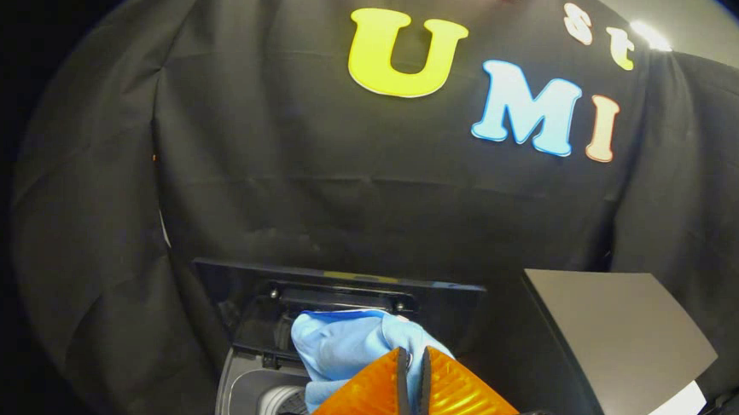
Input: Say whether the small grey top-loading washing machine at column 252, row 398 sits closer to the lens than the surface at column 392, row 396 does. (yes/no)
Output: no
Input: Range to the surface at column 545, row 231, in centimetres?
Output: 88.8 centimetres
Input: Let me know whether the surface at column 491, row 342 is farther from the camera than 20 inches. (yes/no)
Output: no
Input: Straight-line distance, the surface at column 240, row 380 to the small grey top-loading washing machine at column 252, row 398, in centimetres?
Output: 4.5 centimetres
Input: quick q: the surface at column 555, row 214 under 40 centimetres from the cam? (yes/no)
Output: no
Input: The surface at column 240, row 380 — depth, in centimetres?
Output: 33.2 centimetres
